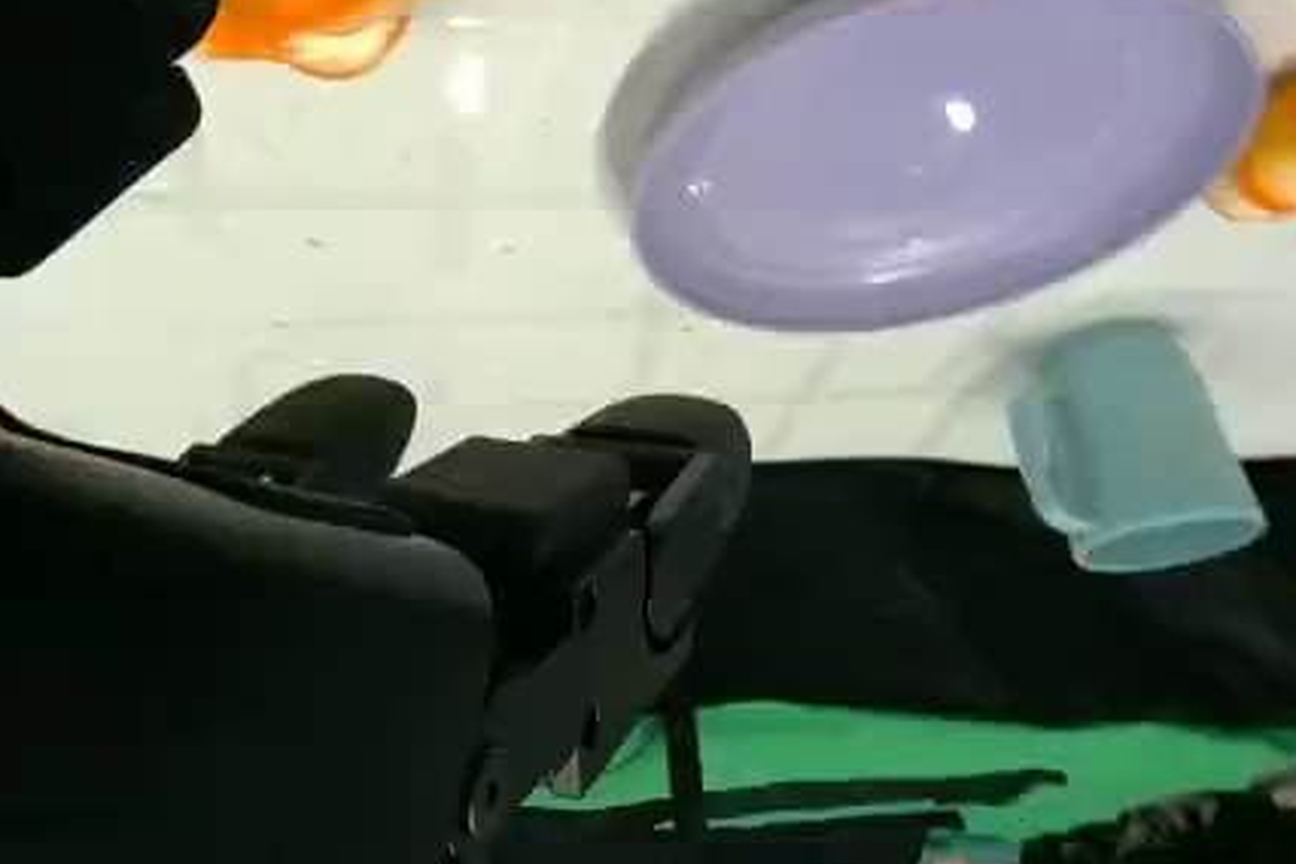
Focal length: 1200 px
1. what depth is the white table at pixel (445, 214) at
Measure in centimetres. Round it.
The depth is 42 cm.
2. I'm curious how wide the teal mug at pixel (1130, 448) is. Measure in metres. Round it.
Maybe 0.09 m.
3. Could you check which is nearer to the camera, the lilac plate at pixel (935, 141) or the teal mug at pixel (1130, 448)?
It looks like the lilac plate is nearer.
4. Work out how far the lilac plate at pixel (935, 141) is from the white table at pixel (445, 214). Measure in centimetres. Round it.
That's roughly 17 cm.
